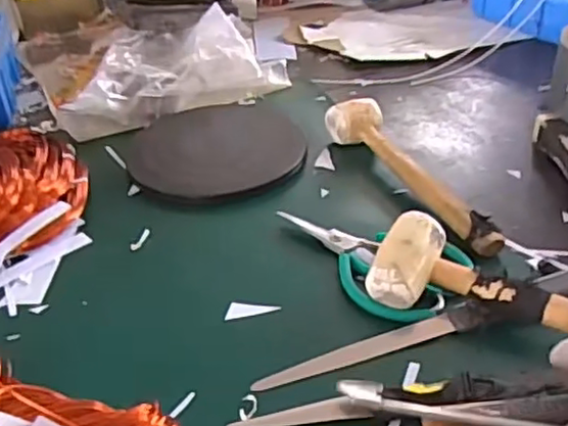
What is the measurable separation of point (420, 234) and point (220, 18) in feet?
1.723

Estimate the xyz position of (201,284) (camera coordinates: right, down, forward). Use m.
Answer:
(-0.071, 0.062, 0.575)

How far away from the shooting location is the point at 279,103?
861mm

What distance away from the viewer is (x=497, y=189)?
70.0 cm

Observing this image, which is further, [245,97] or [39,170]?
[245,97]

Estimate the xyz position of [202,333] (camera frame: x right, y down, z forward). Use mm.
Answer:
(-64, 96, 522)

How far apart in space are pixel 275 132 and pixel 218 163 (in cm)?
8.8

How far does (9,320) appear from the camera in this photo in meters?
0.553

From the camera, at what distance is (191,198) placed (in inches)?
27.66

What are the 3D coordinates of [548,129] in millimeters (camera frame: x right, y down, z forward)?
(282, -88, 745)

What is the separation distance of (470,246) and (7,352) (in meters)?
0.392

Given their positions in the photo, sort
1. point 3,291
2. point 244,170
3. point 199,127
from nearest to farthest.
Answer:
point 3,291, point 244,170, point 199,127

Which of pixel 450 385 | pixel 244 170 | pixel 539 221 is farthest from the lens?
pixel 244 170

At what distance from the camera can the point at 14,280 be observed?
0.592m

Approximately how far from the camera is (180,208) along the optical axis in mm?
684

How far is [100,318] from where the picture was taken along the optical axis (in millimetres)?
547

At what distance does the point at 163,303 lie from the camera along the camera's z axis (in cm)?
55.8

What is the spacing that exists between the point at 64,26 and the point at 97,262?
0.641 metres

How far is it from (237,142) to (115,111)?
0.152 meters

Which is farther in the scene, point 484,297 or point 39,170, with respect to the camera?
point 39,170

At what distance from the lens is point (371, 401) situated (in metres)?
0.421

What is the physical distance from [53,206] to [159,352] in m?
0.249

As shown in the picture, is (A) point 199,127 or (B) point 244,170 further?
(A) point 199,127
